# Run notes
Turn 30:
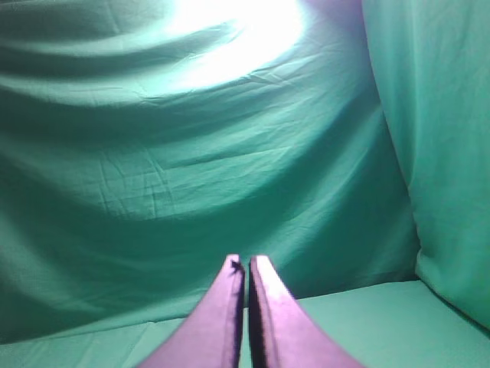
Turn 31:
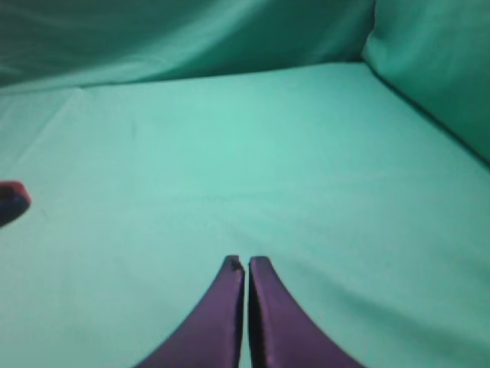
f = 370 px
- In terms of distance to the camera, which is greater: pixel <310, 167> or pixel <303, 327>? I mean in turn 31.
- It would be pixel <310, 167>.
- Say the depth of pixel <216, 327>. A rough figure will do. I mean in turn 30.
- That's 8 cm.
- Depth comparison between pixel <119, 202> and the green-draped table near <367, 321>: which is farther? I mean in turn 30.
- That would be pixel <119, 202>.
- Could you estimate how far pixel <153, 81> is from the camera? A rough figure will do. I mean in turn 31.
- That's 62 cm.
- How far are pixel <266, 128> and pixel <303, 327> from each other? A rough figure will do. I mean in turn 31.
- 42 cm
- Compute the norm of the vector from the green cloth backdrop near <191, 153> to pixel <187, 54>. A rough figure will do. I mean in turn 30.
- Straight line: 15 cm.
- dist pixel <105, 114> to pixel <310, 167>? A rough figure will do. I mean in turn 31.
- Roughly 31 cm.
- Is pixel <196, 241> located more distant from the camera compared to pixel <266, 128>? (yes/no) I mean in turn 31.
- No.
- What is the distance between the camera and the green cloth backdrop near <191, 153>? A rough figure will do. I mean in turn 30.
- About 60 cm from the camera.
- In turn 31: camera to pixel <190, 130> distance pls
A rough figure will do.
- About 50 cm.
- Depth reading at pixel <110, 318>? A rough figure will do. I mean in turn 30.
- Maybe 65 cm.
